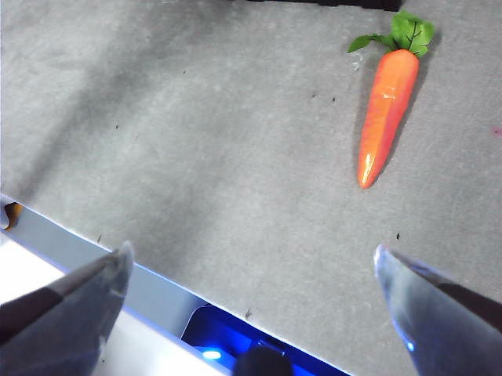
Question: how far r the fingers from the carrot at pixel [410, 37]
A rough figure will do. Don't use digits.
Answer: Thirty-two centimetres.

